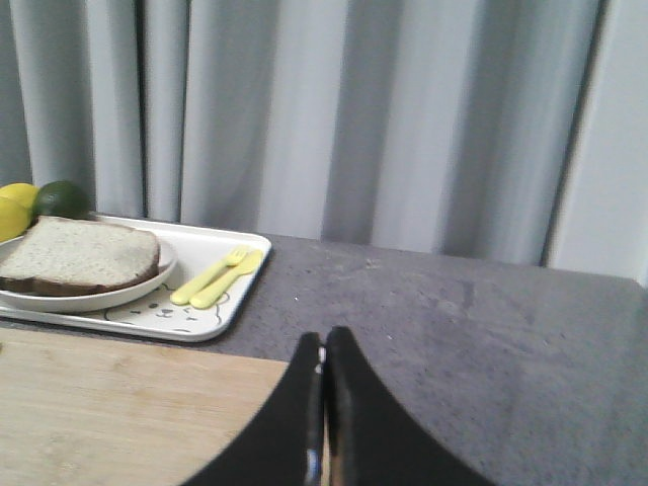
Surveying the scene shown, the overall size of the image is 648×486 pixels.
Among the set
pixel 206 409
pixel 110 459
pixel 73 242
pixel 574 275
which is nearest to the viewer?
pixel 110 459

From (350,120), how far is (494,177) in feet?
0.74

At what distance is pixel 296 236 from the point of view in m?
0.78

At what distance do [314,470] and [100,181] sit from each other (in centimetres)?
79.0

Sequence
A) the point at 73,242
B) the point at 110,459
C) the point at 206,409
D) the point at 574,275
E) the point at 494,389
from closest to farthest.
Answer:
the point at 110,459 < the point at 206,409 < the point at 494,389 < the point at 73,242 < the point at 574,275

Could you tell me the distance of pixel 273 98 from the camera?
0.73 m

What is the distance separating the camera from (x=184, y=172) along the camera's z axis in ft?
2.44

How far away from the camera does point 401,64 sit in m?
0.69

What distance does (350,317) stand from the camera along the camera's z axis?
1.768 feet

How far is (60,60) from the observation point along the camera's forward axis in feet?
2.39

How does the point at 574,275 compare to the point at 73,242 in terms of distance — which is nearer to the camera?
the point at 73,242

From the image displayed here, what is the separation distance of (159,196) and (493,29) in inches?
20.62

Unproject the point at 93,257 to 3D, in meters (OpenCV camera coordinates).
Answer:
(-0.228, 0.026, 0.505)

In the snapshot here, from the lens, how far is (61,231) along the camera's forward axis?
532mm

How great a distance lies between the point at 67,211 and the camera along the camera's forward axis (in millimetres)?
646

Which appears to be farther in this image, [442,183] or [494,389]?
[442,183]

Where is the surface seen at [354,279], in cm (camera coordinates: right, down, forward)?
(4.3, 6.1, 63.0)

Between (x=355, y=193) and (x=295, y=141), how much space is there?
122mm

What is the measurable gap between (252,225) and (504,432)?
518 millimetres

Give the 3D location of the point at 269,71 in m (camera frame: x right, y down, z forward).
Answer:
(-0.073, -0.231, 0.721)

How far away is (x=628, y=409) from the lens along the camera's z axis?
17.07 inches

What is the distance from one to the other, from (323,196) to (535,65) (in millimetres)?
335

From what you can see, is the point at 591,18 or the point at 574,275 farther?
the point at 574,275
